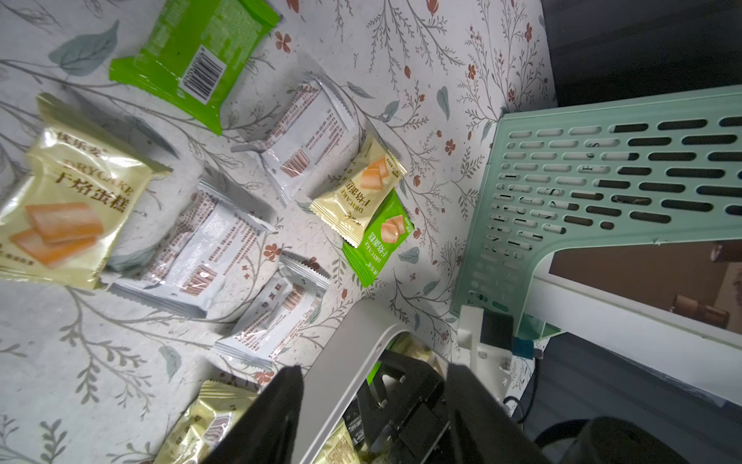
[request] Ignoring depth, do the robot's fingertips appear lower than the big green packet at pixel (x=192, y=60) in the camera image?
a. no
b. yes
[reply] b.
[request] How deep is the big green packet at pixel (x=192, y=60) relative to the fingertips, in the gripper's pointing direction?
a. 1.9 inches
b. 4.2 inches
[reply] b.
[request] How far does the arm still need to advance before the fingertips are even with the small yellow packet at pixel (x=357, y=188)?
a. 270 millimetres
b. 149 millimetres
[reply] b.
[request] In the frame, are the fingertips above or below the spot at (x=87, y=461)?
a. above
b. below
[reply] a.
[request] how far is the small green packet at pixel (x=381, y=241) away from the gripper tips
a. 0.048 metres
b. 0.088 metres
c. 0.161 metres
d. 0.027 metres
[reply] c.
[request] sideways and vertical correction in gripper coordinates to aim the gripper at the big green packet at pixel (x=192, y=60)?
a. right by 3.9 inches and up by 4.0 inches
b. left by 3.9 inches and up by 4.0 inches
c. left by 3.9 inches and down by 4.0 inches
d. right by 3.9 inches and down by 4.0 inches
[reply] b.
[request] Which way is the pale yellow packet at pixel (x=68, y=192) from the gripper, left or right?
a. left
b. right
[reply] a.
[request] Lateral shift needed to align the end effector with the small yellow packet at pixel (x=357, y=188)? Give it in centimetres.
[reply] Left by 1.1 centimetres
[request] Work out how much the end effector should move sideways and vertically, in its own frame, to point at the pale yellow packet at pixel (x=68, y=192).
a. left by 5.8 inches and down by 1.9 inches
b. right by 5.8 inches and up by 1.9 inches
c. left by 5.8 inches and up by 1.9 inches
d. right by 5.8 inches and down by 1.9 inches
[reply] c.
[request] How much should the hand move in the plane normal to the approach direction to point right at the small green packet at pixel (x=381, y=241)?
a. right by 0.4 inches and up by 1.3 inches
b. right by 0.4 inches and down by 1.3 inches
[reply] b.
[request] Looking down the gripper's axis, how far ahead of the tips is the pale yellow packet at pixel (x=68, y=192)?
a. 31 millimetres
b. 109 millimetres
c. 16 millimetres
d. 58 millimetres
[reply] d.
